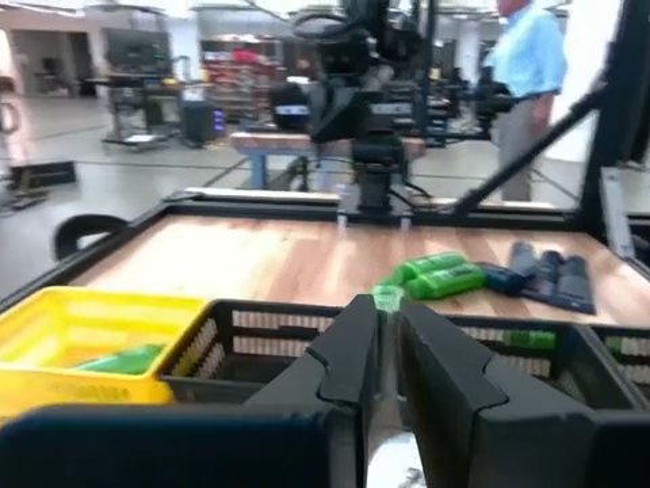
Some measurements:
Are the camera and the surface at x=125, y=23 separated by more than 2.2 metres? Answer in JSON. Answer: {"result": true}
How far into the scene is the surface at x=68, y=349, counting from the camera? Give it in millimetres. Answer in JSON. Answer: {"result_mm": 413}
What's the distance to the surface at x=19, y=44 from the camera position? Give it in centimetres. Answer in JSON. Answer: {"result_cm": 479.8}
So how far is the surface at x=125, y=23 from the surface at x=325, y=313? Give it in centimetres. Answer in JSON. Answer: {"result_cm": 512.9}
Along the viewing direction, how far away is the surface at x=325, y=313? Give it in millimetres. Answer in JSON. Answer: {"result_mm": 424}
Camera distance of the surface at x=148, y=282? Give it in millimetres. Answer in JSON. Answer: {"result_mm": 680}
